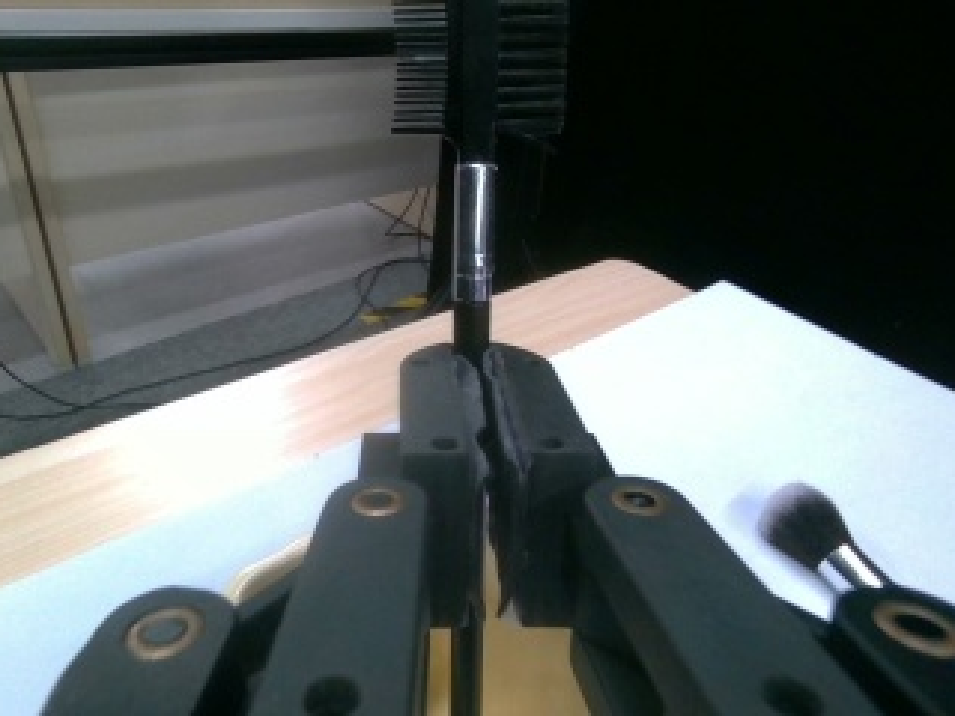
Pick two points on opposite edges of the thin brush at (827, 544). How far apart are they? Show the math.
Physical span: about 2.6 cm
Edges: (812, 568), (843, 520)
Span in the image = sqrt((843 - 812)^2 + (568 - 520)^2) = 57 px
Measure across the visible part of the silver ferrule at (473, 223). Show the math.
Physical span: about 2.2 cm
Edges: (472, 303), (475, 165)
Span in the image = sqrt((475 - 472)^2 + (303 - 165)^2) = 138 px
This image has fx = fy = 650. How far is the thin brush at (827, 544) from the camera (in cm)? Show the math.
Distance = focal length * physical span / span in the image = 650 * 2.6 / 57 = 29.6 cm
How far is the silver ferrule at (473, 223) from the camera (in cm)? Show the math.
Distance = focal length * physical span / span in the image = 650 * 2.2 / 138 = 10.4 cm
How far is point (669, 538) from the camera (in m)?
0.065
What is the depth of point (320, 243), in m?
1.891
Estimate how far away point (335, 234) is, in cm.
192.5
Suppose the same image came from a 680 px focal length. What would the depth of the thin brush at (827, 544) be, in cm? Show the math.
Distance = focal length * physical span / span in the image = 680 * 2.6 / 57 = 31.0 cm
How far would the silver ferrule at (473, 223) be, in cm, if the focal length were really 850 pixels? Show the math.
Distance = focal length * physical span / span in the image = 850 * 2.2 / 138 = 13.6 cm
